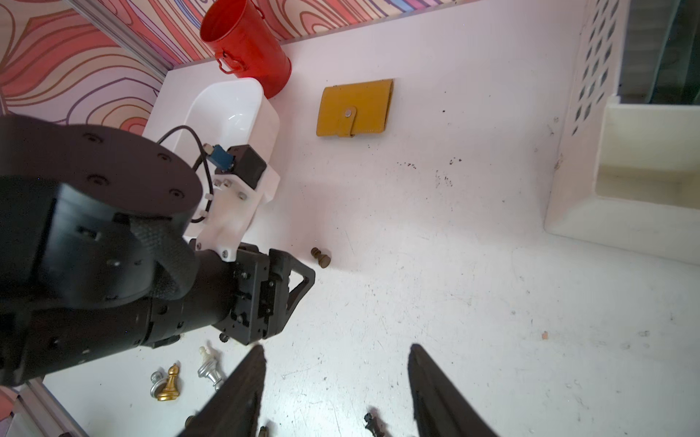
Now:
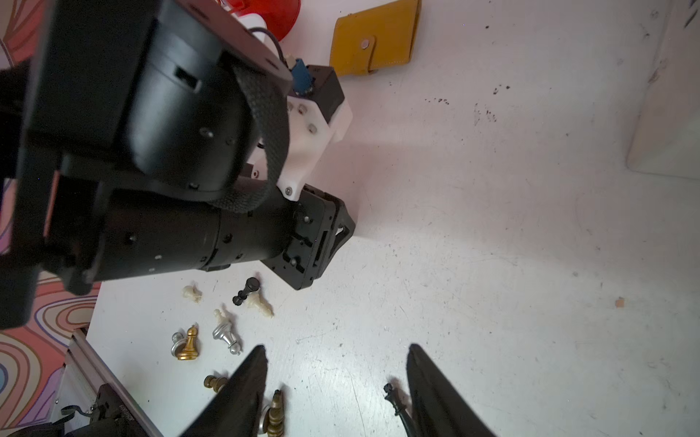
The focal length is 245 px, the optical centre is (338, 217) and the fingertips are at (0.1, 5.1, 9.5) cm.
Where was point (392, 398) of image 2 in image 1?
[372, 426]
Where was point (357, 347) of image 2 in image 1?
[340, 380]
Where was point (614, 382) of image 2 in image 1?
[543, 400]
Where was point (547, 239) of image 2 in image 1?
[492, 283]
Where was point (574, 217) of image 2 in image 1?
[510, 266]
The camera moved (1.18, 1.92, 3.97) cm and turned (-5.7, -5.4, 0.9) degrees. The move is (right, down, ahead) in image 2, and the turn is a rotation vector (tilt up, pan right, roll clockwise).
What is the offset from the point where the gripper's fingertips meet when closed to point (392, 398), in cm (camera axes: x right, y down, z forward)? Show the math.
In image 1: (372, 426)
Lens distortion: small
Without the rotation = (372, 426) rotated by (5.7, 5.4, -0.9) degrees = (395, 389)
Disparity in y = 389 − 398 = -9 px, too small to triangulate
Depth ≈ 21.6 cm
Right of the camera ≈ 4.9 cm
Down from the camera ≈ 14.9 cm
Offset = (right, down, depth) − fingertips = (4.9, 14.9, 21.6) − (0.1, 5.1, 9.5) = (4.8, 9.8, 12.1) cm
Between the fingers? no
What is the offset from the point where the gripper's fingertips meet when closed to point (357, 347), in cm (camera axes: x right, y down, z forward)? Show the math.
In image 1: (340, 380)
Lens distortion: small
Without the rotation = (340, 380) rotated by (5.7, 5.4, -0.9) degrees = (365, 347)
Disparity in x = 365 − 357 = 8 px, too small to triangulate
Depth ≈ 24.8 cm
Right of the camera ≈ 2.0 cm
Down from the camera ≈ 12.3 cm
Offset = (right, down, depth) − fingertips = (2.0, 12.3, 24.8) − (0.1, 5.1, 9.5) = (1.9, 7.2, 15.3) cm
Between the fingers? no
